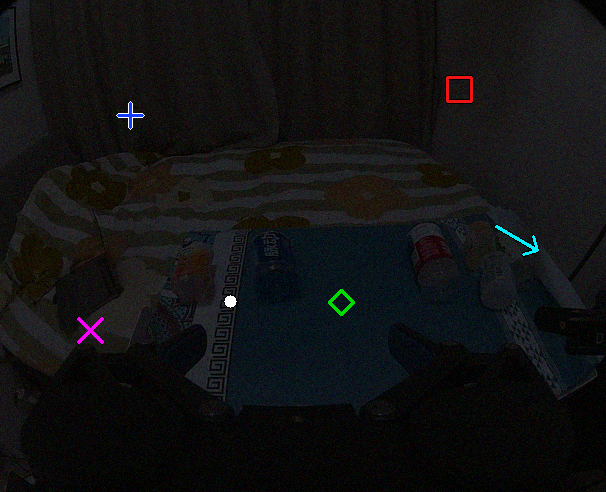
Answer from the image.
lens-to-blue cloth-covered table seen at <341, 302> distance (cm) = 39.0
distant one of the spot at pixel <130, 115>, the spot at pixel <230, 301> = spot at pixel <130, 115>
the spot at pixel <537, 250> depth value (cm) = 37.1
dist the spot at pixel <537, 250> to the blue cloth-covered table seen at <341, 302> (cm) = 37.8
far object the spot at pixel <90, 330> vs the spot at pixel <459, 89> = spot at pixel <459, 89>
